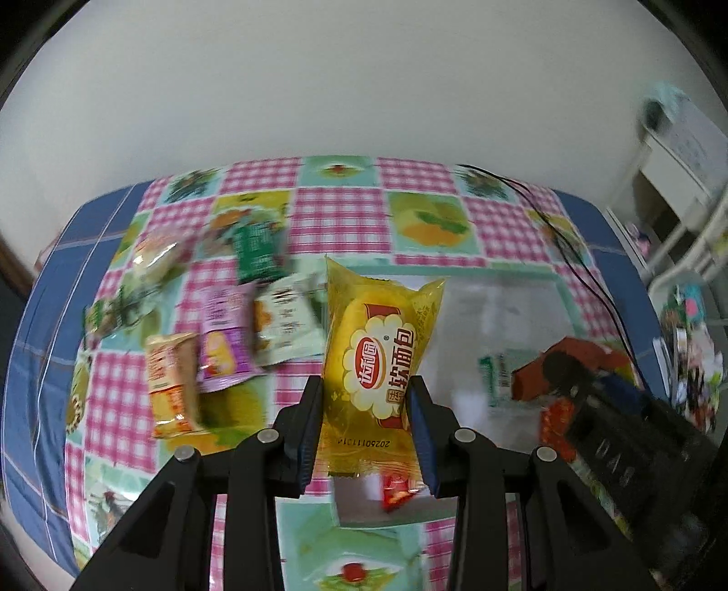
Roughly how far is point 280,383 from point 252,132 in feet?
1.30

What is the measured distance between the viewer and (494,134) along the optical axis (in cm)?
38.7

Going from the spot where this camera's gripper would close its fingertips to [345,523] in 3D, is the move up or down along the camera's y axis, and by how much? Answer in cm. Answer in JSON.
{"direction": "down", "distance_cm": 13.5}

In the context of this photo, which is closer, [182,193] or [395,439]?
[395,439]

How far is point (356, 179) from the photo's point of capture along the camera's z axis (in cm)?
37.9

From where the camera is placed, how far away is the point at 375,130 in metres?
0.39

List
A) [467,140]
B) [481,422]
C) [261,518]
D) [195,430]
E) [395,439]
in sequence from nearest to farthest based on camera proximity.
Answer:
[261,518] < [395,439] < [195,430] < [481,422] < [467,140]

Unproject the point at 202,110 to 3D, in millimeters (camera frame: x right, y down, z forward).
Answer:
(-265, -334, 314)

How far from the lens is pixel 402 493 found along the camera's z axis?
0.581 feet

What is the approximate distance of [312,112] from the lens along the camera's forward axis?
1.156 feet

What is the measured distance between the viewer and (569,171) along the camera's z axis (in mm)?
428

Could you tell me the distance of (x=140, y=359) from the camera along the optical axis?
0.751ft

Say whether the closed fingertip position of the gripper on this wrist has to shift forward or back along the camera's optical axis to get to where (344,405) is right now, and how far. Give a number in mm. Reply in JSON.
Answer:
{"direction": "back", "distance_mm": 28}

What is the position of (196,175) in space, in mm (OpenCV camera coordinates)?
(-285, -235, 375)

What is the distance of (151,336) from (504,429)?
35.9 centimetres

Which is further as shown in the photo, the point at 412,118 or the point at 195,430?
the point at 412,118

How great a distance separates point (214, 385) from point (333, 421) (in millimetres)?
160

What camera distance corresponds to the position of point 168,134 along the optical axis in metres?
0.33

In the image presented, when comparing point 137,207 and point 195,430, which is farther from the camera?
point 137,207

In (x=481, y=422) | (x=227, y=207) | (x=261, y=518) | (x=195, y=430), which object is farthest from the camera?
(x=227, y=207)

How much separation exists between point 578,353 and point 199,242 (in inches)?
15.61

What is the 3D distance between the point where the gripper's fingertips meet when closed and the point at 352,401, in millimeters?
29

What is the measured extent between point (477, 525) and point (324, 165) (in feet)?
1.49

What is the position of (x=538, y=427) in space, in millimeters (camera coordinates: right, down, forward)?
(177, 116, 225)

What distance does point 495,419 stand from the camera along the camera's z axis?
22.9cm

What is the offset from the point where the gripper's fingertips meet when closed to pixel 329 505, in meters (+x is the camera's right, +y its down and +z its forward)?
(-0.027, 0.123, 0.057)

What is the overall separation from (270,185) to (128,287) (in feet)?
0.82
